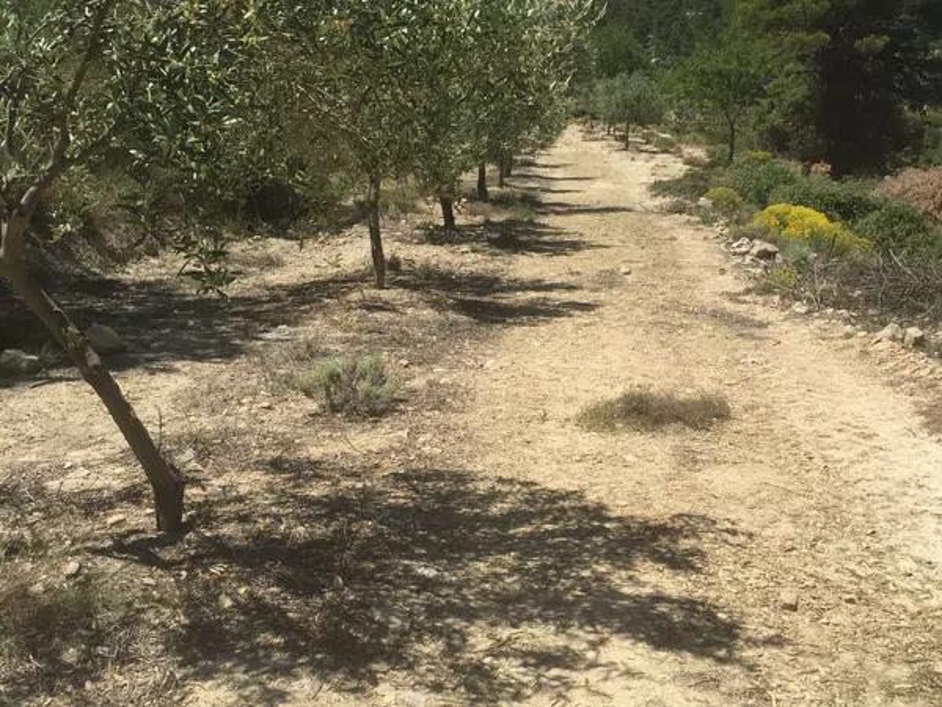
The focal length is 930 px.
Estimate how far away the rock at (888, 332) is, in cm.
1170.3
